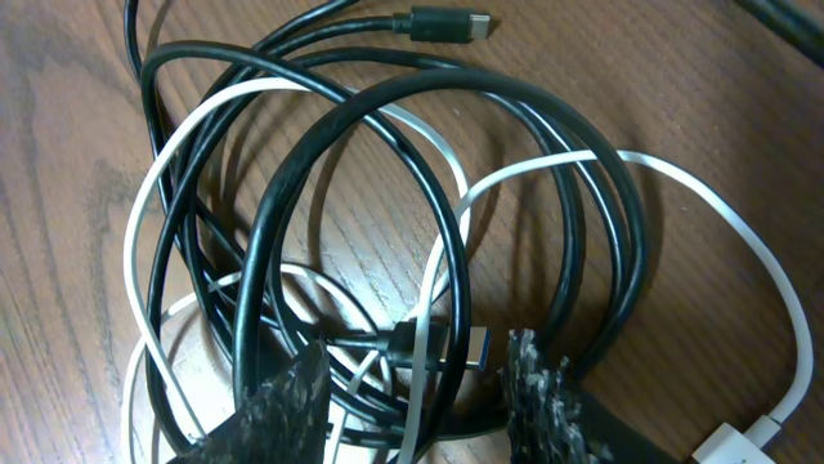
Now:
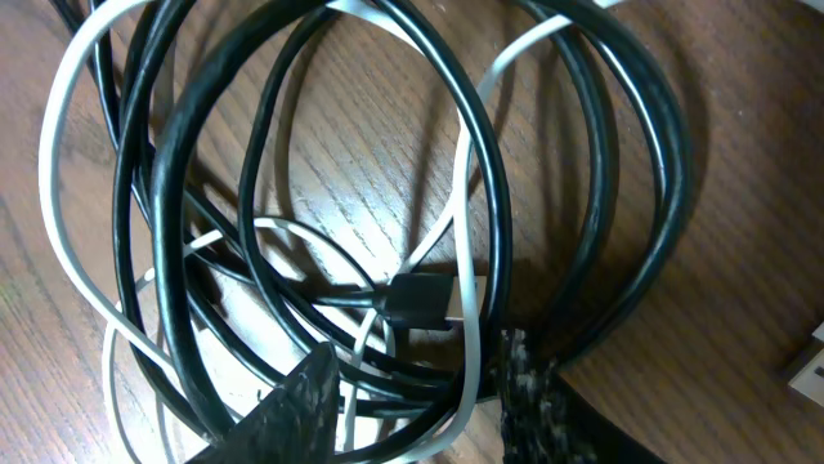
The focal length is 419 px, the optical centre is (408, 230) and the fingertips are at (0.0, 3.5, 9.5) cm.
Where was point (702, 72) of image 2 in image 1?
[655, 176]
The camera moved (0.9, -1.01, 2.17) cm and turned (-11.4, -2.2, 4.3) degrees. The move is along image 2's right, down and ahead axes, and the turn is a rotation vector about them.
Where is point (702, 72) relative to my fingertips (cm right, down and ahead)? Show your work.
In image 1: (655, 176)
Lens distortion: small, but the shift is too small to rely on once the turn is undone
Estimated depth ≈ 10.0 cm
Right of the camera = (x - centre x) · depth / focal length = (702 - 408) · 10.0 / 419 = 7.0 cm
Down from the camera = (y - centre y) · depth / focal length = (72 - 230) · 10.0 / 419 = -3.8 cm
From the fingertips = (right, down, depth) - fingertips = (7.0, -3.8, 10.0) - (0.0, 3.5, 9.5) = (7.0, -7.3, 0.5) cm
Between the fingers? no
